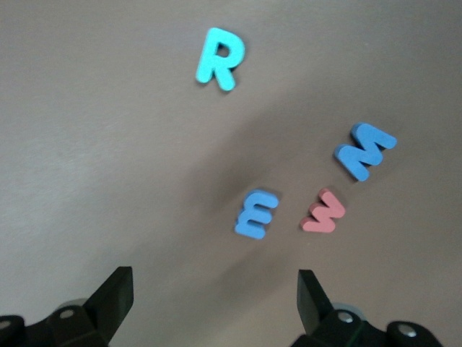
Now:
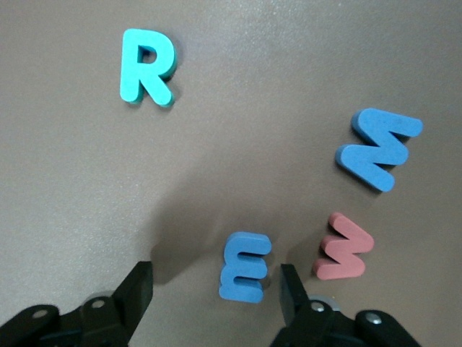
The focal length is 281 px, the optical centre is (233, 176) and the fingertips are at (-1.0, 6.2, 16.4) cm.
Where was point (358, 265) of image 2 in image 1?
[331, 225]
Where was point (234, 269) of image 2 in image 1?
[249, 214]
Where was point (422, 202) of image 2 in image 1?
[382, 191]
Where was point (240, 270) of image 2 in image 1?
[253, 216]
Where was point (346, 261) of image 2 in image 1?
[324, 221]
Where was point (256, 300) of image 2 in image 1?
[259, 237]
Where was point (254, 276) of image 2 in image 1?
[261, 221]
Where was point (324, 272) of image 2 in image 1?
[308, 226]
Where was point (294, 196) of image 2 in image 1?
[300, 172]
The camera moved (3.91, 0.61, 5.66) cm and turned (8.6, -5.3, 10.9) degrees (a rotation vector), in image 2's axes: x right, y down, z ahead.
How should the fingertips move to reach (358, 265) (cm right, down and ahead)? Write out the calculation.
In image 1: (331, 225)
Lens distortion: small
With the camera's turn undone = (331, 225) rotated by (-8.6, 5.3, -10.9) degrees = (377, 249)
Shift in x = 377 - 358 = 19 px
Pixels from centre = 377 - 233 = 144 px
Depth = (focal length × move right - pixels from centre × move ahead) / shift = (281 × 3.91 - 144 × 5.66) / 19 = (1098.71 - 815.04) / 19 = 283.67 / 19 = 14.9 cm
Right of the camera = (x - centre x) × depth / focal length = (358 - 233) × 14.9 / 281 = 6.6 cm
Down from the camera = (y - centre y) × depth / focal length = (265 - 176) × 14.9 / 281 = 4.7 cm
From the fingertips = (right, down, depth) - fingertips = (6.6, 4.7, 14.9) - (-1.0, 6.2, 16.4) = (7.6, -1.5, -1.5) cm
Between the fingers? no
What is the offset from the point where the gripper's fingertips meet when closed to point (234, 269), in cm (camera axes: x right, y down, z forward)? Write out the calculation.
In image 1: (249, 214)
Lens distortion: small
With the camera's turn undone = (249, 214) rotated by (-8.6, 5.3, -10.9) degrees = (287, 252)
Shift in x = 287 - 234 = 53 px
Pixels from centre = 287 - 233 = 54 px
Depth = (focal length × move right - pixels from centre × move ahead) / shift = (281 × 3.91 - 54 × 5.66) / 53 = (1098.71 - 305.64) / 53 = 793.07 / 53 = 15.0 cm
Right of the camera = (x - centre x) × depth / focal length = (234 - 233) × 15.0 / 281 = 0.1 cm
Down from the camera = (y - centre y) × depth / focal length = (269 - 176) × 15.0 / 281 = 5.0 cm
From the fingertips = (right, down, depth) - fingertips = (0.1, 5.0, 15.0) - (-1.0, 6.2, 16.4) = (1.1, -1.2, -1.4) cm
Between the fingers? maybe
